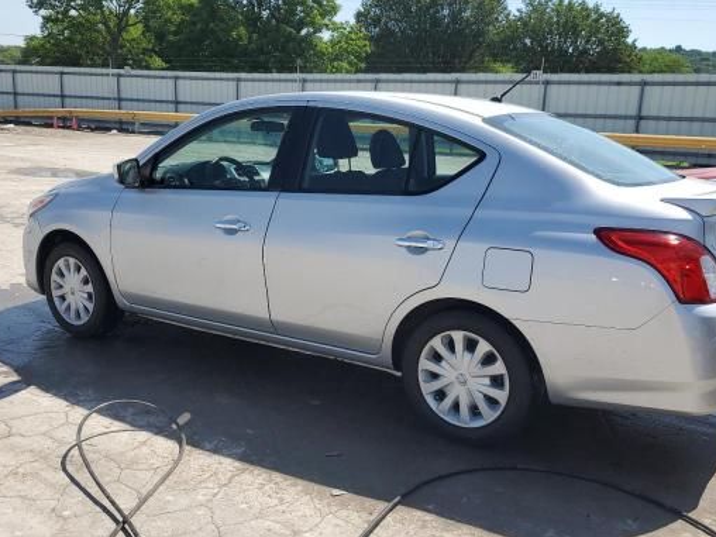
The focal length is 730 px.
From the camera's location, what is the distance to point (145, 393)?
4345 millimetres

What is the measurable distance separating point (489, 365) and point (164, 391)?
200cm

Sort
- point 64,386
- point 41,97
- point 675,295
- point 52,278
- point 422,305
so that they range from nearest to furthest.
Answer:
1. point 675,295
2. point 422,305
3. point 64,386
4. point 52,278
5. point 41,97

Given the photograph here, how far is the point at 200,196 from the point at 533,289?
7.01ft

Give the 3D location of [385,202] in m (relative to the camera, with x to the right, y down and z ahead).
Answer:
(0.14, -0.34, 3.77)

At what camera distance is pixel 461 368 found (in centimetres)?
362

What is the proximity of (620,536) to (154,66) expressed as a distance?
6222 centimetres

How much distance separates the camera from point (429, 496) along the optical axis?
10.6ft

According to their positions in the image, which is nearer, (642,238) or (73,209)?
(642,238)

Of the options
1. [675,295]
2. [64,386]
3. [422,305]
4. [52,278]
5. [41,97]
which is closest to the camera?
[675,295]

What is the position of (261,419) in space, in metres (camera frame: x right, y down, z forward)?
(-0.53, 0.83, 4.03)

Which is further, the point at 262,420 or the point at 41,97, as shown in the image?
the point at 41,97

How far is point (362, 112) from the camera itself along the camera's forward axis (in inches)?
160

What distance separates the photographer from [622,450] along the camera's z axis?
3.70 meters

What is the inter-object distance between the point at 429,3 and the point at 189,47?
26259 millimetres

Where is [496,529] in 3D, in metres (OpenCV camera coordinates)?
(0.58, 1.08, 2.98)

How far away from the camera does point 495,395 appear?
3.56 meters

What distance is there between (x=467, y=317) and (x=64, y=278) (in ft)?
9.95

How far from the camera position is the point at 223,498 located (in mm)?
3219

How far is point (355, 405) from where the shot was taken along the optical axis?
425 cm

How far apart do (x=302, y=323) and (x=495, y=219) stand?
1277 mm

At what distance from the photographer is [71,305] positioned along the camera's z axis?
17.0ft
